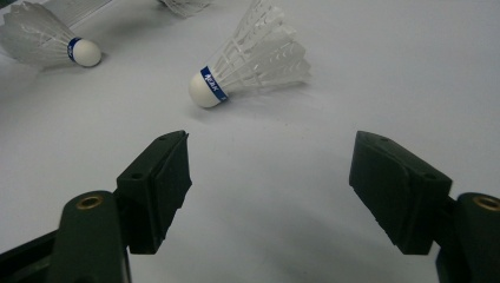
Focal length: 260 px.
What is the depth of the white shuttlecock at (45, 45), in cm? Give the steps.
True size ≈ 5.2 cm
Edge pixels: (32, 64), (62, 24)
Apparent size = √((62 − 32)² + (64 − 24)²) = 50 px
Depth = focal length × true size ÷ apparent size = 260 × 5.2 ÷ 50 = 27.0 cm
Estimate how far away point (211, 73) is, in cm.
16.8
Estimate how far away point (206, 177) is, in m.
0.150
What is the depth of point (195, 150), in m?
0.165
